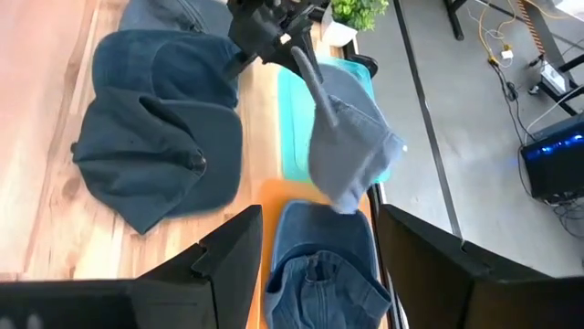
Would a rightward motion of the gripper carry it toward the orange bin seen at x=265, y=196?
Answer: no
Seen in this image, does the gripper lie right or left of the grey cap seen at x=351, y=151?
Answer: left
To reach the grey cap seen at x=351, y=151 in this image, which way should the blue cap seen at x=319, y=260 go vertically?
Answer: up
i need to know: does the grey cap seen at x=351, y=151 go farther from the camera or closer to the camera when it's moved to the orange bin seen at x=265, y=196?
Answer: farther
